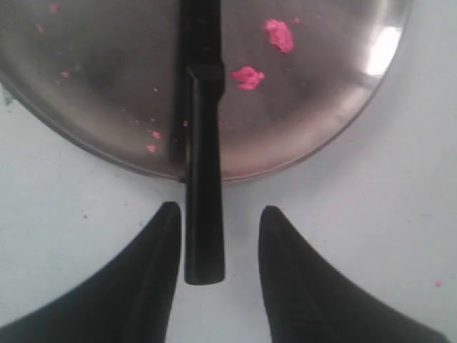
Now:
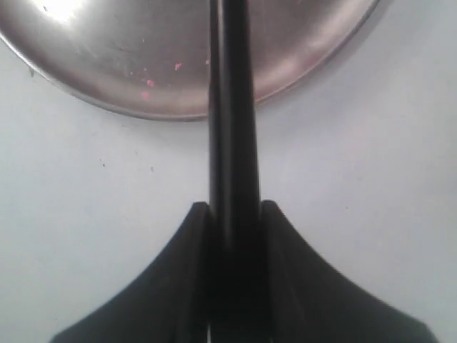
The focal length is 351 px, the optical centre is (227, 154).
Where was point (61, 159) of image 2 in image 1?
[32, 208]
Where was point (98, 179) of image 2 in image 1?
[77, 232]
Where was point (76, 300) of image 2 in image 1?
out of view
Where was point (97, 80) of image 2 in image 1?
[99, 126]
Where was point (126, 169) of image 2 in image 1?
[111, 222]
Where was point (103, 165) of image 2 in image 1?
[85, 217]
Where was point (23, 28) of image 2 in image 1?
[10, 50]
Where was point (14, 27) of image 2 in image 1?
out of view
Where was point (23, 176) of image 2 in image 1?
out of view
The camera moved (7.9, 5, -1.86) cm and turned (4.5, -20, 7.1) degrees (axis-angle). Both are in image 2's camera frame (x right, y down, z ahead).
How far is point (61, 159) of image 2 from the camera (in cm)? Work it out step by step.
Match in image 1: (32, 208)
Lens distortion: small
Without the rotation = (32, 208) rotated by (-4.5, 20, -7.1) degrees = (178, 243)
Shift in x = 178 - 61 = 117 px
Pixels from centre = 178 - 227 = -49 px
Depth = (focal length * move right - pixels from centre * move ahead) / shift = (351 * 7.9 - (-49) * (-1.86)) / 117 = (2772.9 - 91.14) / 117 = 2681.76 / 117 = 22.9 cm
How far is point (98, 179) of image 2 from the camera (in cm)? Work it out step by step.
Match in image 1: (77, 232)
Lens distortion: small
Without the rotation = (77, 232) rotated by (-4.5, 20, -7.1) degrees = (217, 264)
Shift in x = 217 - 98 = 119 px
Pixels from centre = 217 - 227 = -10 px
Depth = (focal length * move right - pixels from centre * move ahead) / shift = (351 * 7.9 - (-10) * (-1.86)) / 119 = (2772.9 - 18.6) / 119 = 2754.3 / 119 = 23.1 cm
